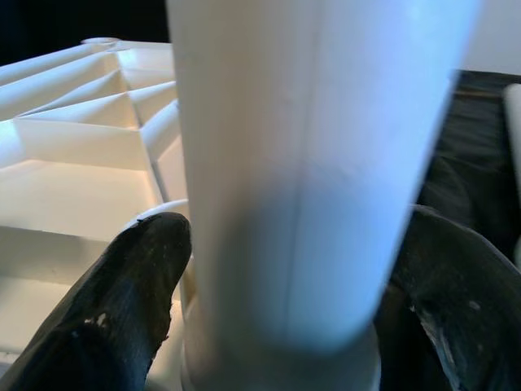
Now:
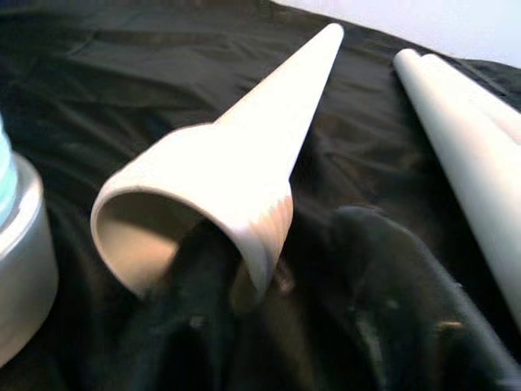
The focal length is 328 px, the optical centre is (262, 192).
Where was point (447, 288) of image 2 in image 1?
on the gripper
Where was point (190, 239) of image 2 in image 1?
on the gripper
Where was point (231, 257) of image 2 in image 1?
on the gripper
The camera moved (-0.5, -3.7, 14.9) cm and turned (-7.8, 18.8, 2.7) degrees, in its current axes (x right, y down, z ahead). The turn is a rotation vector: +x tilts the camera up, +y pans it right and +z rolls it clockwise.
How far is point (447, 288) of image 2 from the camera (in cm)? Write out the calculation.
Same point in image 1: it moves with the camera, so can't triangulate
Estimated depth ≈ 6.1 cm
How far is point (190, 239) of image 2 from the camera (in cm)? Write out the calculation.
Same point in image 1: it moves with the camera, so can't triangulate
Estimated depth ≈ 7.6 cm
